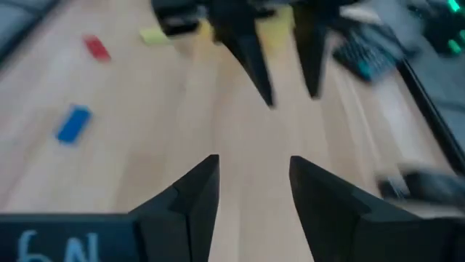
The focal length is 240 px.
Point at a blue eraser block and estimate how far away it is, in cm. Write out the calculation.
Location: (76, 122)
Edge pixels: (63, 142), (85, 108)
Size in pixels = √((85 − 63)² + (142 − 108)²) = 40 px
Actual size ≈ 5.1 cm
Distance = focal length × actual size / size in pixels = 240 × 5.1 / 40 = 30.6 cm
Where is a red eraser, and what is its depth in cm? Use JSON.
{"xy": [96, 47], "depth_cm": 35.6}
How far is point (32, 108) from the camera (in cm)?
28.1
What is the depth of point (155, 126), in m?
0.308
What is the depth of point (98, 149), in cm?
27.2
